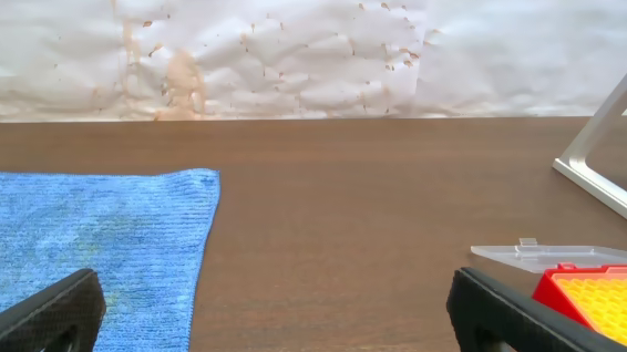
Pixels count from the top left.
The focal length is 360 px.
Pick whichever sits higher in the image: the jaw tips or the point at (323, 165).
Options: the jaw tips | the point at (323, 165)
the point at (323, 165)
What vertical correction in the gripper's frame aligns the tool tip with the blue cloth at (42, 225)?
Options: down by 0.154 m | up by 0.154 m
down by 0.154 m
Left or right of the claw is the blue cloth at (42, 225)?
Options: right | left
left
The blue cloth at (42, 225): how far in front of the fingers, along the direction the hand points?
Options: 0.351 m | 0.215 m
0.215 m
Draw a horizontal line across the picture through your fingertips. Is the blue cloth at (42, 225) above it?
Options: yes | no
yes
